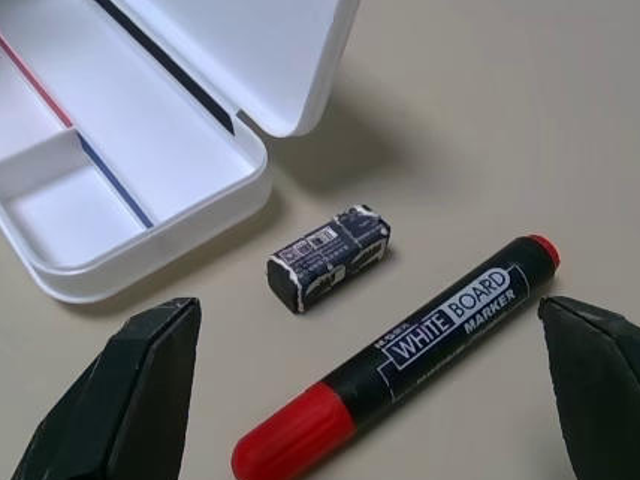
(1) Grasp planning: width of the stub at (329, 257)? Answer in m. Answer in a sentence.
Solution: The estimated width of the stub at (329, 257) is 0.019 meters.
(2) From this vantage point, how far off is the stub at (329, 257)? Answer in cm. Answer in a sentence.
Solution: The stub at (329, 257) is at a depth of 19.2 centimeters.
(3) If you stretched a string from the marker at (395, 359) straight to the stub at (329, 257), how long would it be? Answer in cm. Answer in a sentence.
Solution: The distance of the marker at (395, 359) from the stub at (329, 257) is about 4.2 centimeters.
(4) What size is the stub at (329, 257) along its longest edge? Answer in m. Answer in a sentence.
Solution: End to end, the stub at (329, 257) spans about 0.045 meters.
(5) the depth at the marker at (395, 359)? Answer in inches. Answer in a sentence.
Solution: The distance from the camera to the marker at (395, 359) is 6.6 inches.
